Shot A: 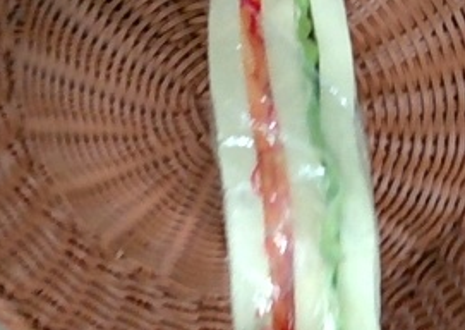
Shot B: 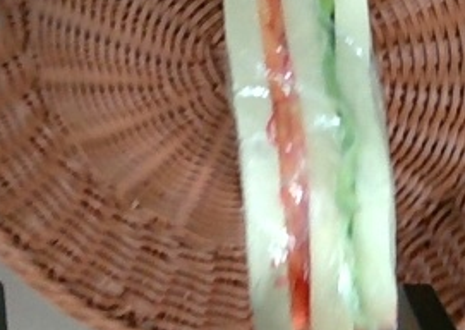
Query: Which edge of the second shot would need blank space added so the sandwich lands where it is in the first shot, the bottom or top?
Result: top
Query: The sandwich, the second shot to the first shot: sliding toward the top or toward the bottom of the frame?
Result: toward the bottom
